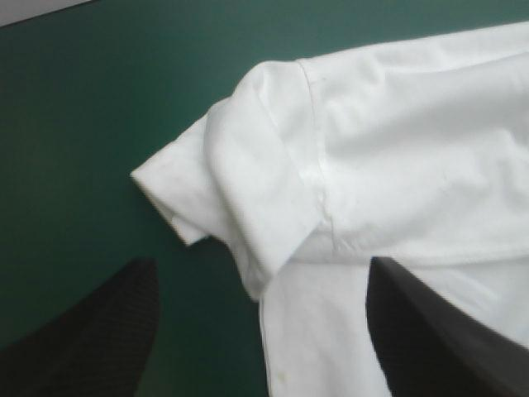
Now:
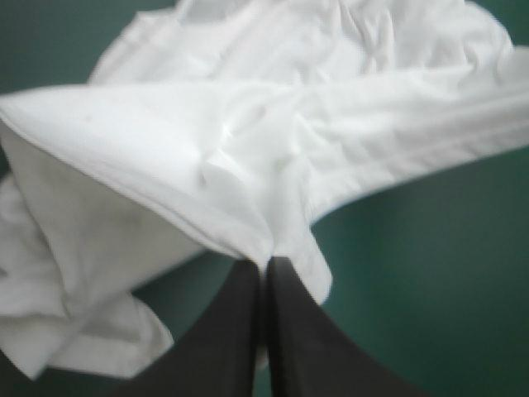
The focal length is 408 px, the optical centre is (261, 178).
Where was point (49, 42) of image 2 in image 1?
[235, 63]
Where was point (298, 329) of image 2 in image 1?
on the gripper
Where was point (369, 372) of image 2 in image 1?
on the gripper
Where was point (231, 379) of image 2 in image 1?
on the gripper
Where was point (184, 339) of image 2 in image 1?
on the gripper
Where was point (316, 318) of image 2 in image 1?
on the gripper
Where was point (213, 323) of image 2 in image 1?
on the gripper
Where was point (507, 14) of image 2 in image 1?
out of view
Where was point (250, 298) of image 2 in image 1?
on the gripper
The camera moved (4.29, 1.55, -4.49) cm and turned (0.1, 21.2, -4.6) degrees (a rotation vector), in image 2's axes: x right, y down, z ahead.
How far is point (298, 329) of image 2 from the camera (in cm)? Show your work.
Match in image 1: it moves with the camera, so can't triangulate
Depth ≈ 7.9 cm
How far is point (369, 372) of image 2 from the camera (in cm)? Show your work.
Match in image 1: it moves with the camera, so can't triangulate
Depth ≈ 6.5 cm
